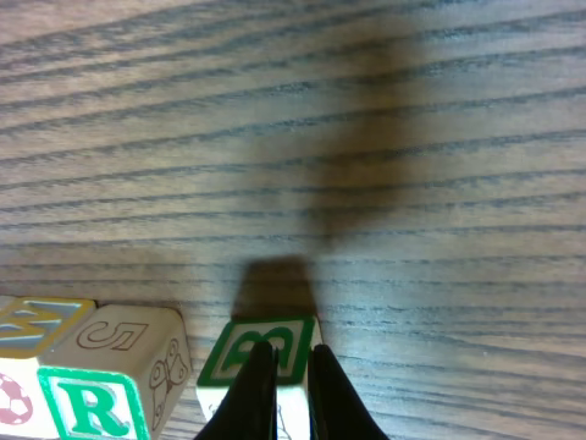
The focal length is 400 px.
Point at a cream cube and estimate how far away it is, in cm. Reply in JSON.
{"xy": [116, 373], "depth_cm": 10.6}
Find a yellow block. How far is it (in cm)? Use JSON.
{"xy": [29, 325], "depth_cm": 12.3}
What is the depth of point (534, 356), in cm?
12.0
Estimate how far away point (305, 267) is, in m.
0.12
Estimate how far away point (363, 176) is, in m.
0.11
